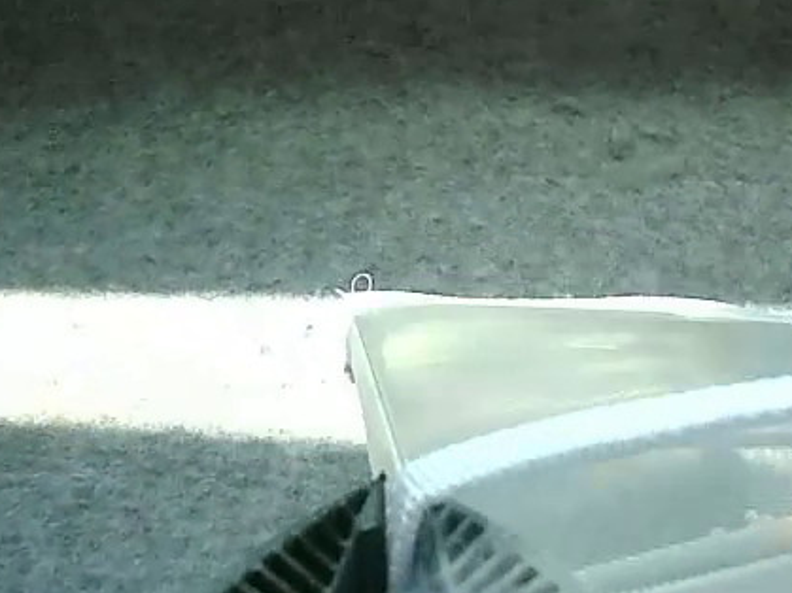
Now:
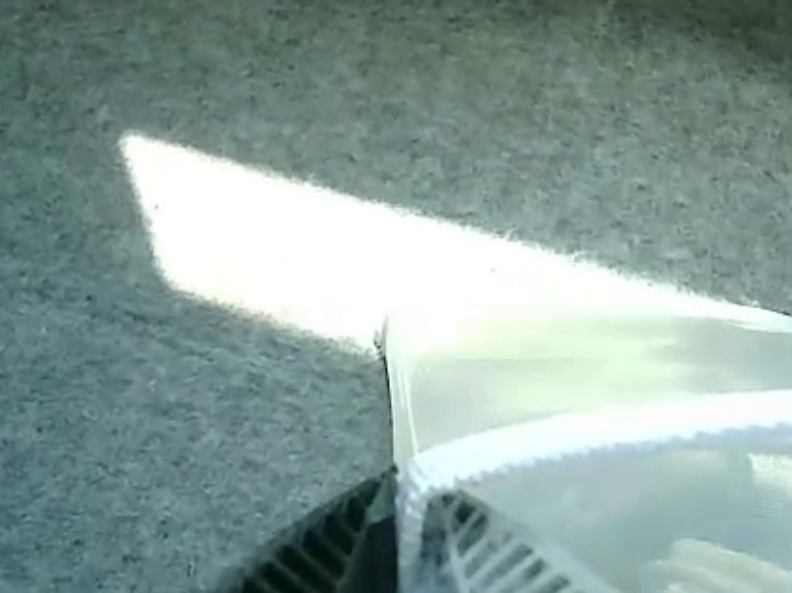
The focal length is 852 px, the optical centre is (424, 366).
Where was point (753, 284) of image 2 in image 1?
[563, 280]
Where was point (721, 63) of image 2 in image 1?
[484, 98]
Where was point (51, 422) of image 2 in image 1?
out of view
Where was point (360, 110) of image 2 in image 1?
[150, 214]
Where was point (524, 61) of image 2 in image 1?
[301, 137]
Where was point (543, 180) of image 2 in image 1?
[342, 235]
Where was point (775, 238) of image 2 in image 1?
[574, 235]
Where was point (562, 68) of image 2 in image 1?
[338, 135]
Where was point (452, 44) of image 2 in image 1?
[229, 137]
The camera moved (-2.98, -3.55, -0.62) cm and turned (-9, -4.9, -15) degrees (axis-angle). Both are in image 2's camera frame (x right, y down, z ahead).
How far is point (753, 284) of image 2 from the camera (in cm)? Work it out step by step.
In image 1: (563, 280)
Lens distortion: small
With the camera's turn undone = (563, 280) rotated by (9, 4.9, 15) degrees = (679, 191)
Parallax in y = 191 − 284 = -93 px
Pixels from centre = 191 − 366 = -175 px
Depth = (focal length × move down − pixels from centre × move ahead) / parallax = (852 × (-3.55) − (-175) × (-0.62)) / (-93) = (-3024.6 − 108.5) / (-93) = -3133.1 / (-93) = 33.7 cm
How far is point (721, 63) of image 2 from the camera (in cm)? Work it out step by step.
In image 1: (484, 98)
Lens distortion: small
With the camera's turn undone = (484, 98) rotated by (9, 4.9, 15) degrees = (655, -24)
Parallax in y = -24 − 63 = -87 px
Pixels from centre = -24 − 366 = -390 px
Depth = (focal length × move down − pixels from centre × move ahead) / parallax = (852 × (-3.55) − (-390) × (-0.62)) / (-87) = (-3024.6 − 241.8) / (-87) = -3266.4 / (-87) = 37.5 cm
